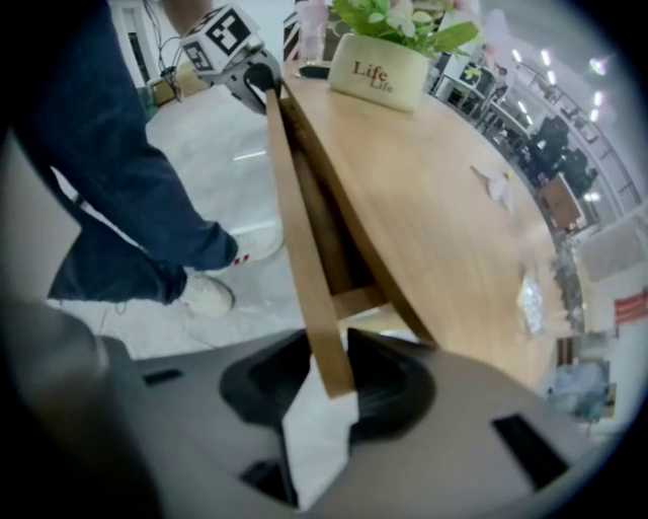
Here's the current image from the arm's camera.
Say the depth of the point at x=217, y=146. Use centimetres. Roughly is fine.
74 cm
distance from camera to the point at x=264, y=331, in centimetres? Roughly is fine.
44 cm
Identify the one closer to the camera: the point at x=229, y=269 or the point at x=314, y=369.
the point at x=314, y=369
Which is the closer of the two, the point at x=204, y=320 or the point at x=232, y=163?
the point at x=204, y=320
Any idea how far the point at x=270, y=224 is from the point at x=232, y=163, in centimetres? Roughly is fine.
50 cm
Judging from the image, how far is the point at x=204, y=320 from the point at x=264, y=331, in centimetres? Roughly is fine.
23 cm
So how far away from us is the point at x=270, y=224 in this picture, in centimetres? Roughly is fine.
57 cm
